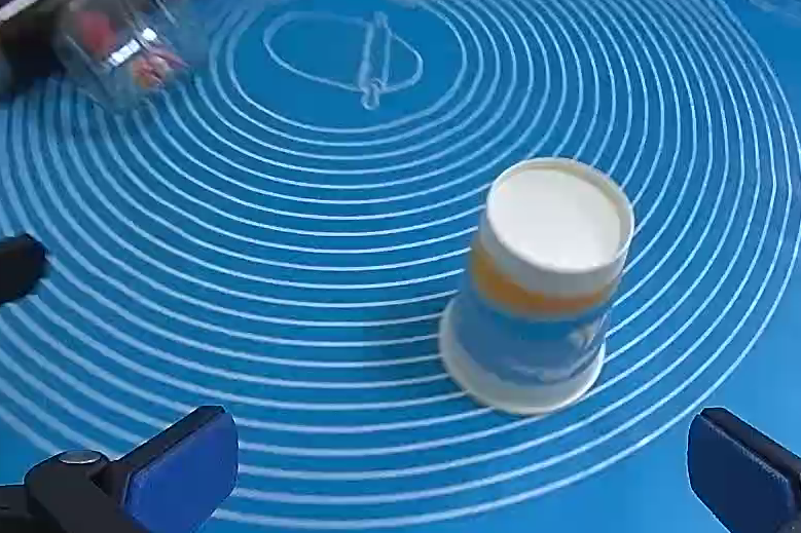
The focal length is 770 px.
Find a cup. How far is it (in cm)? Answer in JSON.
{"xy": [520, 332], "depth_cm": 27.3}
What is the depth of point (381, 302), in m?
0.332
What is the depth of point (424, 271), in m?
0.344
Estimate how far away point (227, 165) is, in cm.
36.8
